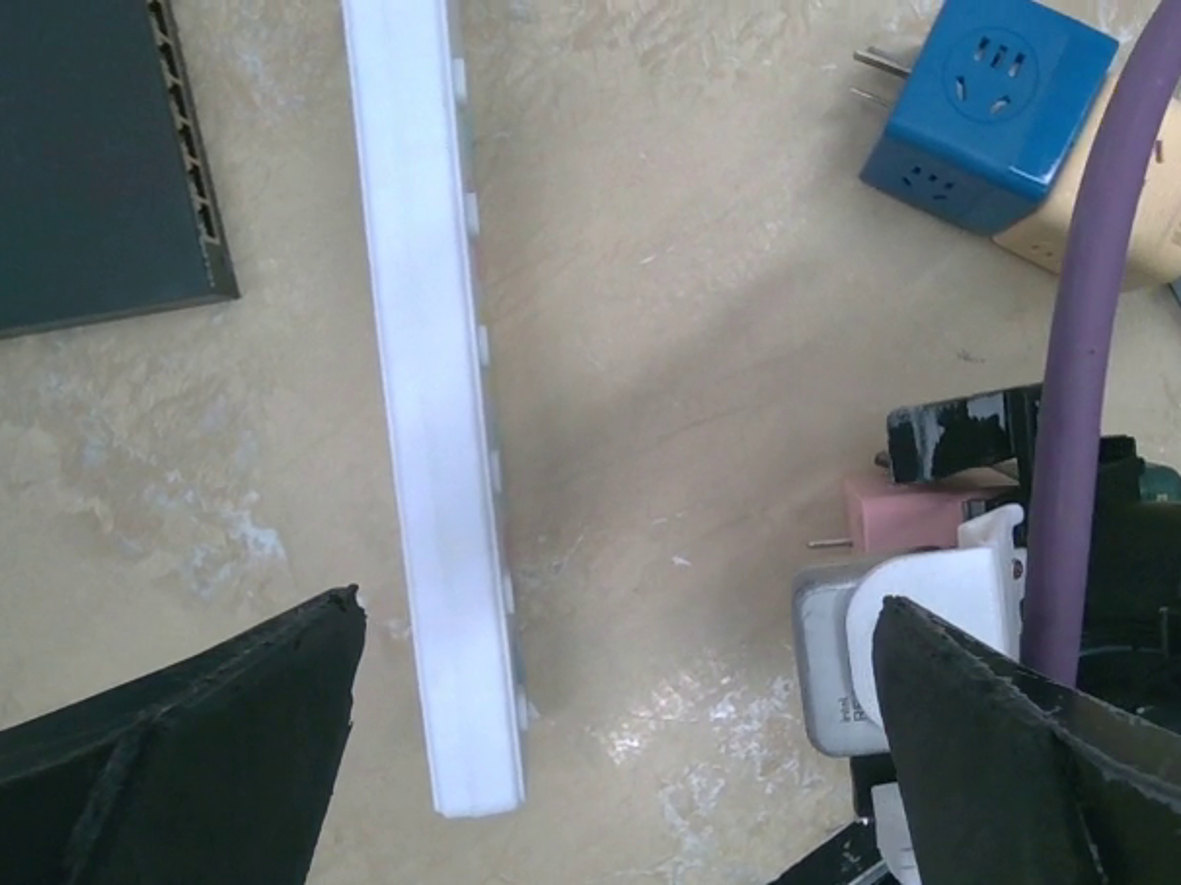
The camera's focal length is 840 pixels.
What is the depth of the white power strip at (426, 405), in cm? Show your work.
Actual size ≈ 3.1 cm
Edges: (386, 410), (485, 400)
Apparent size = sqrt((485 - 386)^2 + (410 - 400)^2) = 100 px
Depth = focal length * actual size / apparent size = 840 * 3.1 / 100 = 26.0 cm
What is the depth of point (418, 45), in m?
0.248
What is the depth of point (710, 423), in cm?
34.7
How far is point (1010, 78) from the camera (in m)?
0.275
